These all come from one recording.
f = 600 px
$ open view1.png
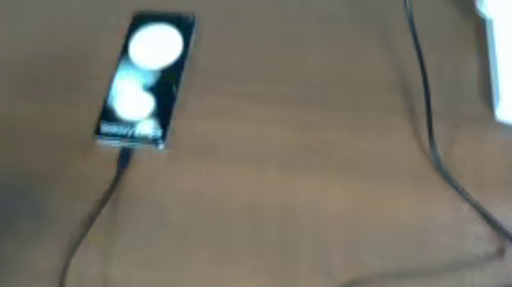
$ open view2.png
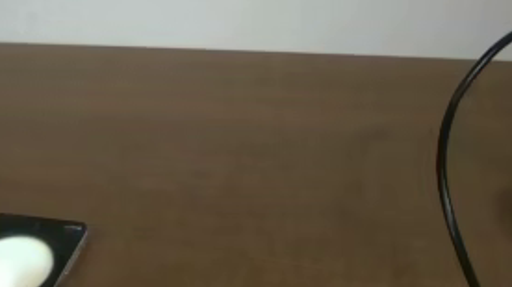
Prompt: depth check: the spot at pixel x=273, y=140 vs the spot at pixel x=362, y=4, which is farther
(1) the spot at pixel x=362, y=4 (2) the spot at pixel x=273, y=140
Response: 1

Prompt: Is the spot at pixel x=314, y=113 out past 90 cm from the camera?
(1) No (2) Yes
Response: 1

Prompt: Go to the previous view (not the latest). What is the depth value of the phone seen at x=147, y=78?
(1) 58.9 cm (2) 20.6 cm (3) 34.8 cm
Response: 1

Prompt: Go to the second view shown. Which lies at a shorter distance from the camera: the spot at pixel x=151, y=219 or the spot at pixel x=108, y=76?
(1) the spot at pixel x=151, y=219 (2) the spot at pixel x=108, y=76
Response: 1

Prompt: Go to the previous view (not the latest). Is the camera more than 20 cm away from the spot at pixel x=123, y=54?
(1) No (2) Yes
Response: 2

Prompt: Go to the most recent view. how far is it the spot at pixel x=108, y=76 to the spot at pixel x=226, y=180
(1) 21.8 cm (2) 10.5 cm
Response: 1

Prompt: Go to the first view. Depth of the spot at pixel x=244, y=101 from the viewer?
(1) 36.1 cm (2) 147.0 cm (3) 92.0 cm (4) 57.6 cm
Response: 4

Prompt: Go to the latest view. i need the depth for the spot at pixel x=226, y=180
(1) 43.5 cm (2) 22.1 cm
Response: 1

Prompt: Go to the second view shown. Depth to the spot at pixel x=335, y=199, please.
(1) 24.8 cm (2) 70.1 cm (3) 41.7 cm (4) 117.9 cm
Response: 3

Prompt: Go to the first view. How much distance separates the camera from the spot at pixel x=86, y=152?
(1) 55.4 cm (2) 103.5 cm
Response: 1

